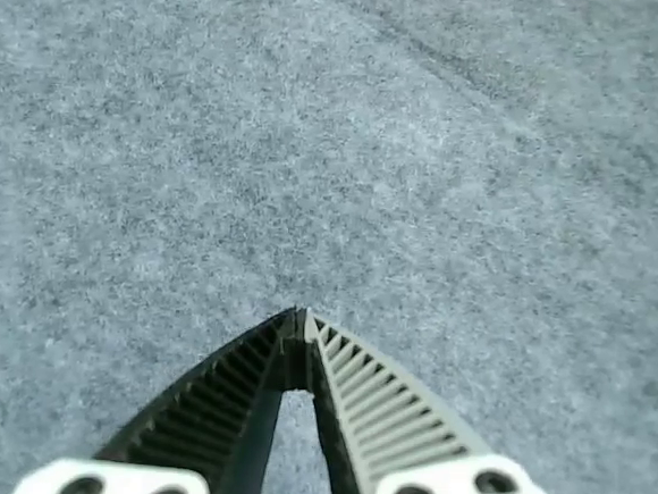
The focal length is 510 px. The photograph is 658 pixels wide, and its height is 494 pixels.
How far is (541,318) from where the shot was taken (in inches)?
6.25

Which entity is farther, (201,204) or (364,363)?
(201,204)

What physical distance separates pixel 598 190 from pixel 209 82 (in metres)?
0.135

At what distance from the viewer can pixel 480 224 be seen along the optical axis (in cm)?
16.5

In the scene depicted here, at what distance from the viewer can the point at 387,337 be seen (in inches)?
6.15

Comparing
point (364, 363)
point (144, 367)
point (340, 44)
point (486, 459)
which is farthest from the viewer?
point (340, 44)

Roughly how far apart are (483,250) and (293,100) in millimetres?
80

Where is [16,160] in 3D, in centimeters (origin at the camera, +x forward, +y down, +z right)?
(16.8, -2.8, -10.3)

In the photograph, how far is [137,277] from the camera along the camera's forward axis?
6.27 inches

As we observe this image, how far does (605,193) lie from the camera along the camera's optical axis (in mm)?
168

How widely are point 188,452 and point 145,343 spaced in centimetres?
7.9

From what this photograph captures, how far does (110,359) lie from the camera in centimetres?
15.3

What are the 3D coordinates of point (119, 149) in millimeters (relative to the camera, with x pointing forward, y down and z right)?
(170, -32, -69)

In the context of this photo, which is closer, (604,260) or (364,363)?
(364,363)

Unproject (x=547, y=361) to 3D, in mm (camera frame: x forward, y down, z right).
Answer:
(156, 34, 66)

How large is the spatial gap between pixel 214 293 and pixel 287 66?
0.082 m

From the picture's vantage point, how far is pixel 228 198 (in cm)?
16.6

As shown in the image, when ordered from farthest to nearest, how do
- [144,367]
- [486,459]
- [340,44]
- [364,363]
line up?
[340,44] → [144,367] → [364,363] → [486,459]

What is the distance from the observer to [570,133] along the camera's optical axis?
0.173 metres

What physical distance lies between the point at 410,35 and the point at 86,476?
0.540 feet

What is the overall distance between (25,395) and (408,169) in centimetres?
13.6

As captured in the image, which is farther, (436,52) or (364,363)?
(436,52)

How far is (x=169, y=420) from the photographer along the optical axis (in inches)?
3.53
